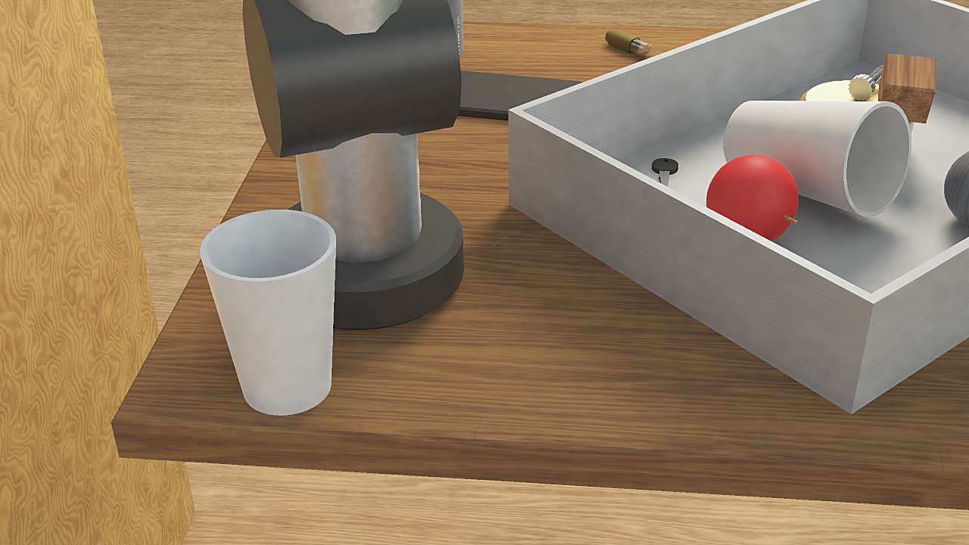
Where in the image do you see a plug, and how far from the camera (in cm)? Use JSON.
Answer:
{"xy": [627, 42], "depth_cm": 108.3}

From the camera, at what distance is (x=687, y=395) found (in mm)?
686

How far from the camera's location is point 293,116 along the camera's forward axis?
66.2 cm

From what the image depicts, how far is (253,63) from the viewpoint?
713 mm

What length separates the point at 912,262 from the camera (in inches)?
31.21

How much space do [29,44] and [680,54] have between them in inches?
22.76

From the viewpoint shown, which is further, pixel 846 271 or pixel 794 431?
pixel 846 271

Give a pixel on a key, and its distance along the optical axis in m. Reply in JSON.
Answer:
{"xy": [665, 169], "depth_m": 0.895}

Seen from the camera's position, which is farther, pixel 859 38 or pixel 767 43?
pixel 859 38

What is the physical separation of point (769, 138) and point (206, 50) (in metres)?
2.256

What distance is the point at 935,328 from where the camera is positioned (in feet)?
2.271

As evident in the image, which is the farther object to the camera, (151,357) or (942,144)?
(942,144)

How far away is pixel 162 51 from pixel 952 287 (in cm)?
247.4

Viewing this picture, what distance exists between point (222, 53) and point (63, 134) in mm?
1765

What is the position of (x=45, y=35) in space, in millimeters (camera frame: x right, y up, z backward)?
(-401, 217, -1104)

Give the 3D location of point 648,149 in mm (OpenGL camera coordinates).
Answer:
(126, 95, -929)

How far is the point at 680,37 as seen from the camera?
111.9 centimetres

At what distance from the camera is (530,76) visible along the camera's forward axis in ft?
3.383

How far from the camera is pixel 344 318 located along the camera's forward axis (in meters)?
0.734
